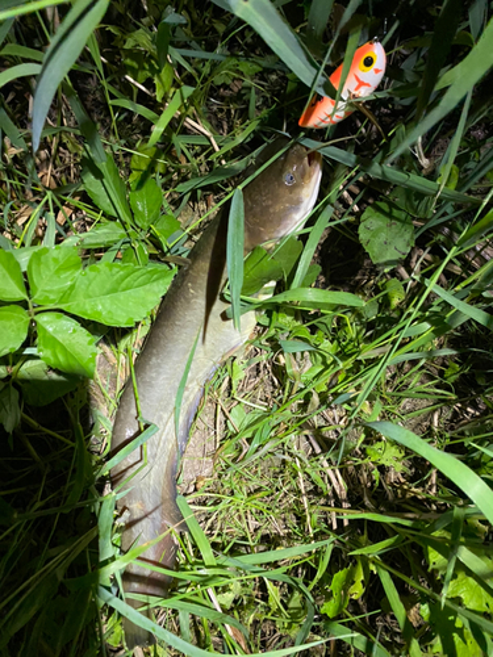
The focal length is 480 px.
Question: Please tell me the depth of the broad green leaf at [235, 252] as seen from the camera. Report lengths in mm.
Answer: Depth: 310 mm.

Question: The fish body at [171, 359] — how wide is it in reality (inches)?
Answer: It measures about 2.1 in.

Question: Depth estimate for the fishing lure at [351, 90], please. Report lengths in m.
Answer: 0.285 m or so.

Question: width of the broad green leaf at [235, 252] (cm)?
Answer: Around 1.0 cm across.

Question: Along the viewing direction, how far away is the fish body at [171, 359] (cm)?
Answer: Close to 35.5 cm.

